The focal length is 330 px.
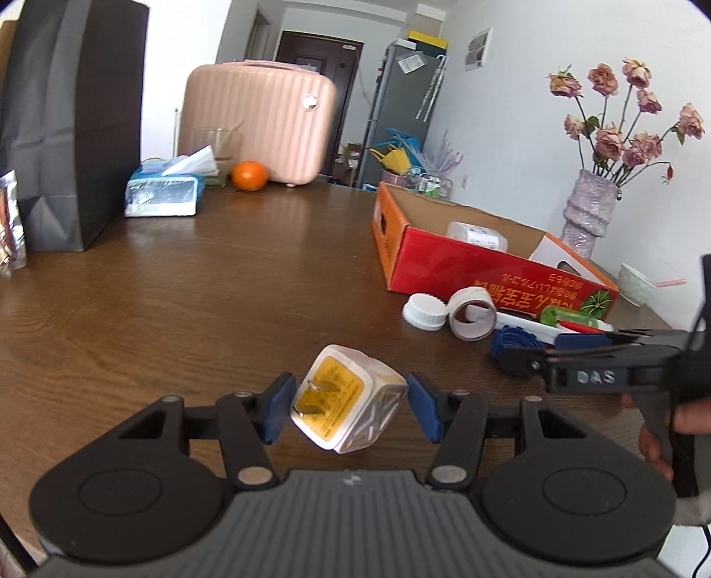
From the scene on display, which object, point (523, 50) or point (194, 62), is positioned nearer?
point (523, 50)

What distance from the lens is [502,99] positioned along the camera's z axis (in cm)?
154.7

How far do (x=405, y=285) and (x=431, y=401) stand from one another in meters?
0.233

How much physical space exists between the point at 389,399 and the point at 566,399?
0.209 meters

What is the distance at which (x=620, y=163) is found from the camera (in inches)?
22.37

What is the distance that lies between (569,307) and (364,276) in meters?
0.260

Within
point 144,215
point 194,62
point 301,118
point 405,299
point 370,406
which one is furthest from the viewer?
point 194,62

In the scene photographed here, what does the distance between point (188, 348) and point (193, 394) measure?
0.042 meters

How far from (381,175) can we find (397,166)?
40.7 centimetres

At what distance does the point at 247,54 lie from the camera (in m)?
2.852

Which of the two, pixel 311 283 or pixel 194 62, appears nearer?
pixel 311 283

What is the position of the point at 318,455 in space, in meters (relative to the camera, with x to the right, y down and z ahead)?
(-0.019, 0.083, 0.160)

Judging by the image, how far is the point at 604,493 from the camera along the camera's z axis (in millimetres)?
42

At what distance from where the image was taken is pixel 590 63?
2.638ft

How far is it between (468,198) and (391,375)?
2.012 m

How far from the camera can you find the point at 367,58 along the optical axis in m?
3.811

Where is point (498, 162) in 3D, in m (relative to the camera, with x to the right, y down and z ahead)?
(0.791, -0.739, 1.594)

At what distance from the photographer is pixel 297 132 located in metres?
0.565

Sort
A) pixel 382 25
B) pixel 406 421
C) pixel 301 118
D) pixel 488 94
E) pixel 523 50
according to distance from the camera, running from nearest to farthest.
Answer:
pixel 406 421
pixel 301 118
pixel 523 50
pixel 488 94
pixel 382 25

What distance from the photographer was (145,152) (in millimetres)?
2308

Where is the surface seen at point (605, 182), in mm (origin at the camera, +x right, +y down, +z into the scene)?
(618, -282, 606)

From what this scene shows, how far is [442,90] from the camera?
2577 millimetres
